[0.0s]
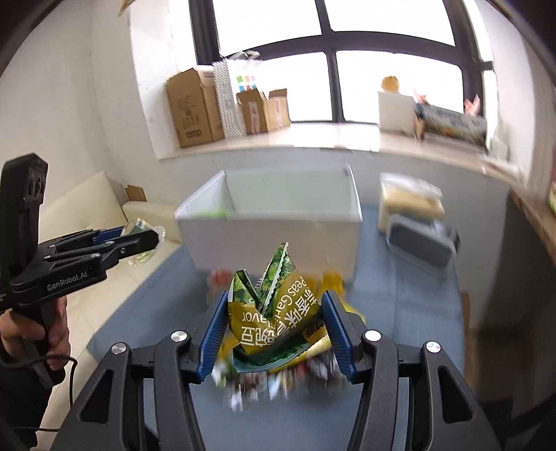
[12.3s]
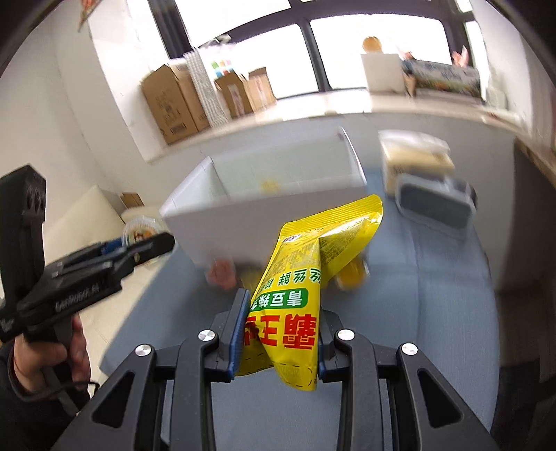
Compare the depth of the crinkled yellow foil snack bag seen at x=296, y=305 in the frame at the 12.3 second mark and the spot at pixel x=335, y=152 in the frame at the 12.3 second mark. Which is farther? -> the spot at pixel x=335, y=152 in the frame at the 12.3 second mark
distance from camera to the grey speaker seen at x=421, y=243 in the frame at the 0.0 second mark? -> 29.8 centimeters
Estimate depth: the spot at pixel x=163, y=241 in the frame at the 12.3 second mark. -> 16.8 centimeters
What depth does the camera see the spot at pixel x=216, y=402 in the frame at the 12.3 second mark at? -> 17.9 centimeters
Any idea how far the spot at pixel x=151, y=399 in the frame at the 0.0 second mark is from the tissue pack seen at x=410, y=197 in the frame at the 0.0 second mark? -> 53.8 centimeters
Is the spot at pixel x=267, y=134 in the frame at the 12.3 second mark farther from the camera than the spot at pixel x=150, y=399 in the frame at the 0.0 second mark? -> yes
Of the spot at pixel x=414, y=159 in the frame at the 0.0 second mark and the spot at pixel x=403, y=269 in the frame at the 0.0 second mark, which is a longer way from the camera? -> the spot at pixel x=414, y=159 in the frame at the 0.0 second mark
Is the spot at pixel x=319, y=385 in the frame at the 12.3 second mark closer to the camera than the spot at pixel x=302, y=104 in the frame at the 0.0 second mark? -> yes
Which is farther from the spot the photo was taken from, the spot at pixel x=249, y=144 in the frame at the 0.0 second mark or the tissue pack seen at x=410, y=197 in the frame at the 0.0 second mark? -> the spot at pixel x=249, y=144 in the frame at the 0.0 second mark
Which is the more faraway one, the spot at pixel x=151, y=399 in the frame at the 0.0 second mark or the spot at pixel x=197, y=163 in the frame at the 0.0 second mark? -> the spot at pixel x=197, y=163 in the frame at the 0.0 second mark
